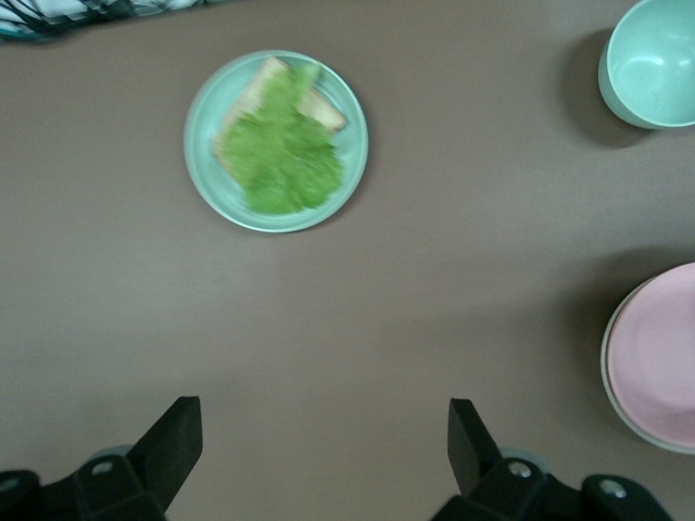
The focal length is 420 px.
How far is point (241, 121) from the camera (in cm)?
45.1
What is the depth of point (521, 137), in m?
0.469
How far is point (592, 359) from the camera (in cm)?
47.4
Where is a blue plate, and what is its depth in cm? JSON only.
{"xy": [215, 185], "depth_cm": 46.9}
